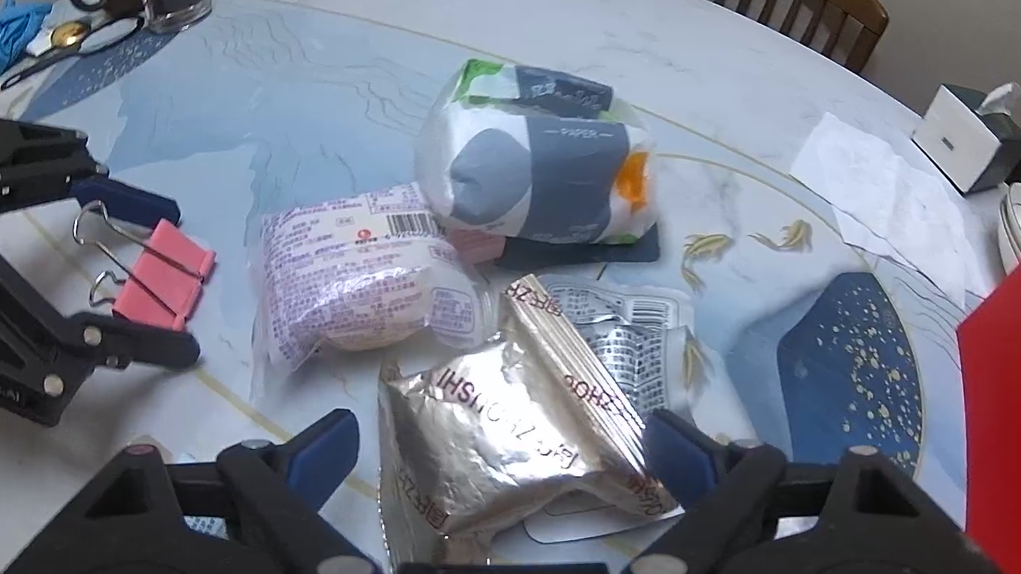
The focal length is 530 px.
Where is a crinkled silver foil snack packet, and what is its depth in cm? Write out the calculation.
Position in the image: (521, 422)
Opposite edges: (381, 453), (620, 389)
Size in pixels = √((620 − 381)² + (453 − 389)²) = 247 px
Real size ≈ 6.8 cm
Depth = focal length × real size / size in pixels = 530 × 6.8 / 247 = 14.6 cm
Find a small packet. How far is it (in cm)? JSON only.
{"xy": [355, 273], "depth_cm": 17.5}
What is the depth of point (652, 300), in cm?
21.9
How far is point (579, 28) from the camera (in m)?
0.406
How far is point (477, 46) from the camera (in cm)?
36.3
